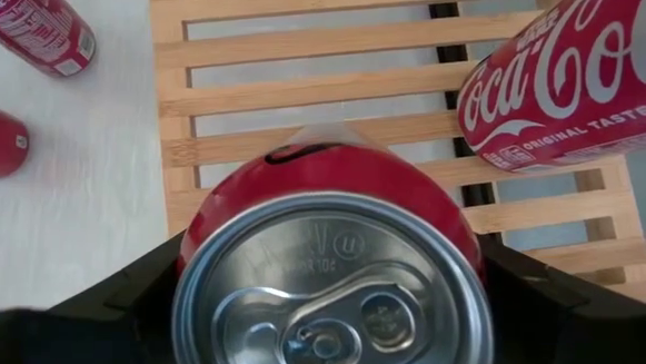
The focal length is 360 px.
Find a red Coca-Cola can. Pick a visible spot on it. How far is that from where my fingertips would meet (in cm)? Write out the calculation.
Where the fingertips would meet: pixel (322, 244), depth: about 10.9 cm
Red Coca-Cola can: pixel (553, 96), depth: about 13.1 cm
Forward = object depth - fingertip depth = 13.1 - 10.9 = 2.2 cm
Right of the fingertips: about 8.7 cm
Down from the fingertips: about -5.1 cm
Total distance = sqrt(forward^2 + right^2 + down^2) = sqrt(2.2^2 + 8.7^2 + (-5.1)^2) = 10.3 cm
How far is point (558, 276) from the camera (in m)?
0.07
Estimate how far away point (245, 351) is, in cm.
7.2
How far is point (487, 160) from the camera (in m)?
0.19
